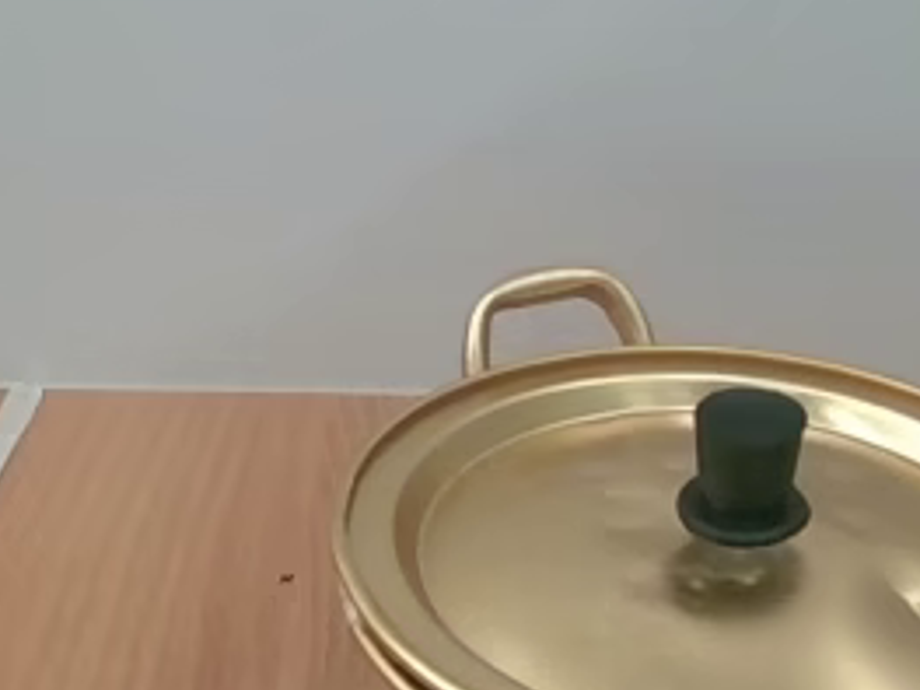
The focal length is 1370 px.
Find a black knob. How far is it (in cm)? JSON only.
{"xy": [746, 506], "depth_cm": 27.9}
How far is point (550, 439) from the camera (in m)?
0.333
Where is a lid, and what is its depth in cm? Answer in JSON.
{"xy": [708, 576], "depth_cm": 27.2}
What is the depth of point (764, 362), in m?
0.360
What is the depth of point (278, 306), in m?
0.481
